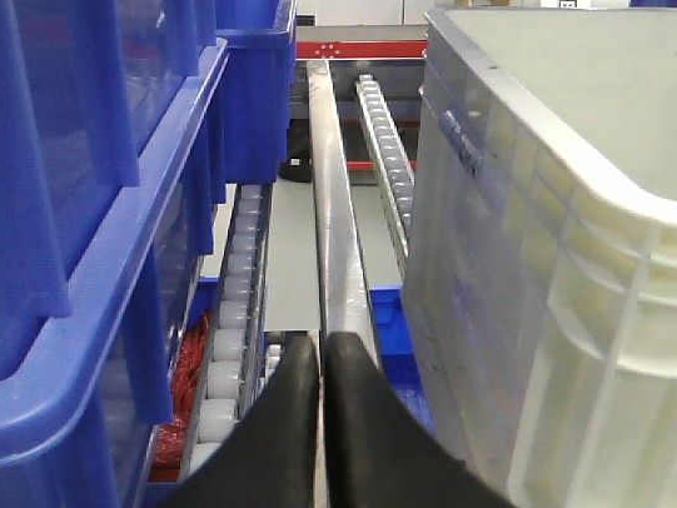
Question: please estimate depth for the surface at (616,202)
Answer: 17.1 cm

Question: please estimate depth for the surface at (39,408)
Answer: 17.6 cm

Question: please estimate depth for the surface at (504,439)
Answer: 28.3 cm

